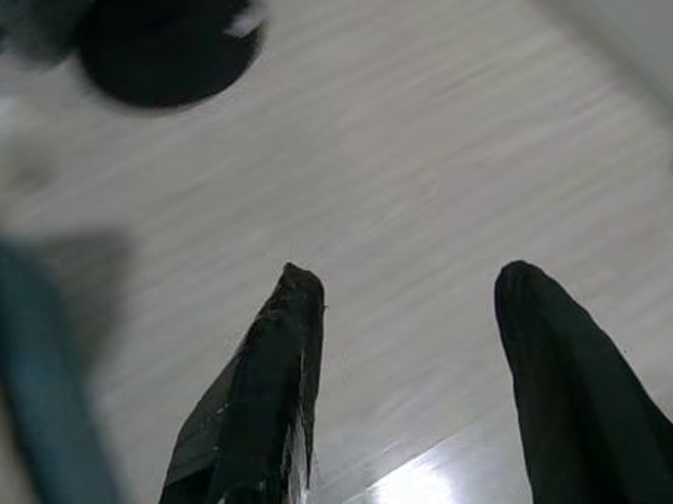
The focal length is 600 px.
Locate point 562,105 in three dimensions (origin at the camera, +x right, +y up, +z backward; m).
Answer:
(0.336, 0.219, -0.887)

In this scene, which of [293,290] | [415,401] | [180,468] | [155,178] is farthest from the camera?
[155,178]

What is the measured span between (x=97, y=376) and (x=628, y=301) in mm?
723

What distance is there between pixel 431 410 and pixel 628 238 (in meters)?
0.360

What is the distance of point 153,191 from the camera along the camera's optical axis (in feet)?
2.991

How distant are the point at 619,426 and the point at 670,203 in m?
0.887

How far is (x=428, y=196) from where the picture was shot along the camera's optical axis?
862mm

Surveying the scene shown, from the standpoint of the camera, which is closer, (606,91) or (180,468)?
(180,468)

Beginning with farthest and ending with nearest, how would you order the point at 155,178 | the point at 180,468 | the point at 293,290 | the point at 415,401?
1. the point at 155,178
2. the point at 415,401
3. the point at 293,290
4. the point at 180,468

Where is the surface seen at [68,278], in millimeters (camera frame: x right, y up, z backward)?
(-384, -38, -870)

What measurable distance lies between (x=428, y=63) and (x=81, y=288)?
61.8cm

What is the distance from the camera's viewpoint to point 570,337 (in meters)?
0.080

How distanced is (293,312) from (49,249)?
0.904 metres

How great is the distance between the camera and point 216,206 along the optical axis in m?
0.891

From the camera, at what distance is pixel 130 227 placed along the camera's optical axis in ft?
2.931

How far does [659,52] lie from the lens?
831 millimetres

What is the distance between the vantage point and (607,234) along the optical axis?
2.700 ft

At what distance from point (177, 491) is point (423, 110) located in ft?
2.921

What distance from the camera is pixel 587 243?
0.821 m

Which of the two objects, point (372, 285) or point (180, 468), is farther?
point (372, 285)

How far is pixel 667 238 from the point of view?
0.822 m

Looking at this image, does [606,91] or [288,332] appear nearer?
[288,332]

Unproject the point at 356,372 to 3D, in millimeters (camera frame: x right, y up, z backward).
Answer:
(26, -158, -794)
